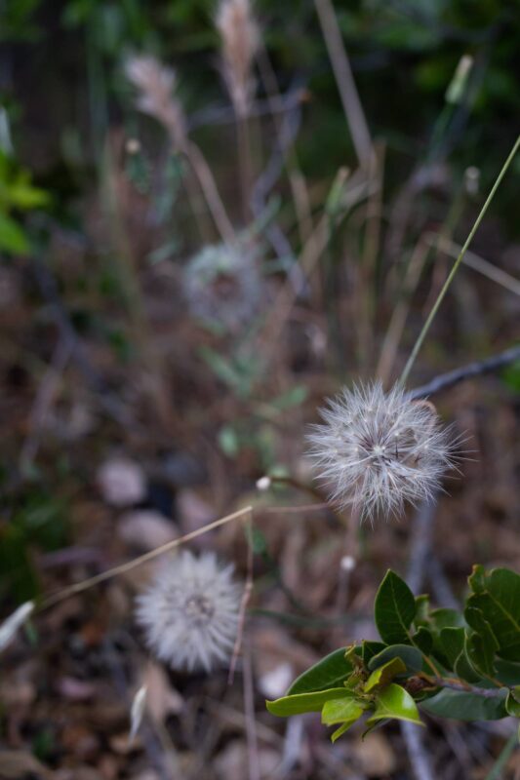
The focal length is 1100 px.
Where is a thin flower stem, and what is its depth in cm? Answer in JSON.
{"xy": [139, 561], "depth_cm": 32.2}
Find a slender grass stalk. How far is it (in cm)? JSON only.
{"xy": [456, 266], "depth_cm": 29.0}
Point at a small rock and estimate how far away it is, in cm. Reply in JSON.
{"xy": [145, 528], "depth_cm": 49.0}
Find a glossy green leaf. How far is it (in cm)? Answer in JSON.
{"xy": [465, 705], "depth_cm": 28.7}
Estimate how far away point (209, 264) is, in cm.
48.8
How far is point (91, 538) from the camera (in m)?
0.49
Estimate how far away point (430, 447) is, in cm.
28.3
